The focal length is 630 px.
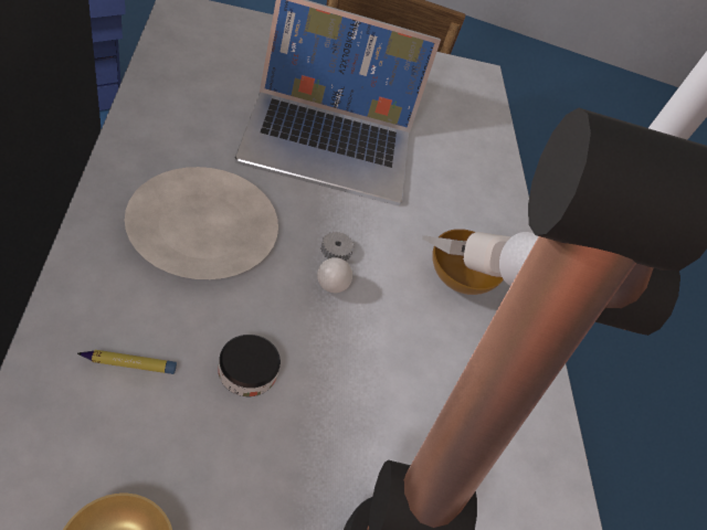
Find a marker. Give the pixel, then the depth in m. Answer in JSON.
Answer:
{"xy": [130, 361], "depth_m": 0.855}

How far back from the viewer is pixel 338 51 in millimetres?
1229

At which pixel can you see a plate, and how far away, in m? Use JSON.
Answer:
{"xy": [201, 223], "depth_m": 1.047}

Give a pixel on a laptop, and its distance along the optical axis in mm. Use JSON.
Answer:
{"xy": [337, 99], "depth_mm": 1283}

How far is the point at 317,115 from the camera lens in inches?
50.28

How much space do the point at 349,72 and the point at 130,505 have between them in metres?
0.876

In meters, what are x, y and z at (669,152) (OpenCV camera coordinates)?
(0.194, -0.069, 0.387)

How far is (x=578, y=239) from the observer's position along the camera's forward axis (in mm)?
407

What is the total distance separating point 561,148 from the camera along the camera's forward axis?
0.421 m

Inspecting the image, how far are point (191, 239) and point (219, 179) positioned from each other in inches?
5.44

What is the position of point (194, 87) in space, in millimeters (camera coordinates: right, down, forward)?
(-317, -355, 1262)

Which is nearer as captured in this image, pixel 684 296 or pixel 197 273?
pixel 197 273

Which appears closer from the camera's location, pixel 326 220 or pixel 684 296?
pixel 326 220

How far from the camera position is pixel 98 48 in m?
2.291

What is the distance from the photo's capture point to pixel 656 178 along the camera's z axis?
0.380 m

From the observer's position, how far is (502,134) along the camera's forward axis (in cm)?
140.7

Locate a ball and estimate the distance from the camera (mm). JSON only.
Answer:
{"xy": [335, 275], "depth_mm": 984}

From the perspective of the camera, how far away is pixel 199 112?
1.221 metres

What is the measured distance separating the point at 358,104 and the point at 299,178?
235 mm

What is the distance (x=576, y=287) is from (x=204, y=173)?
2.633 ft

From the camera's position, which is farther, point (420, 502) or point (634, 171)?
point (420, 502)
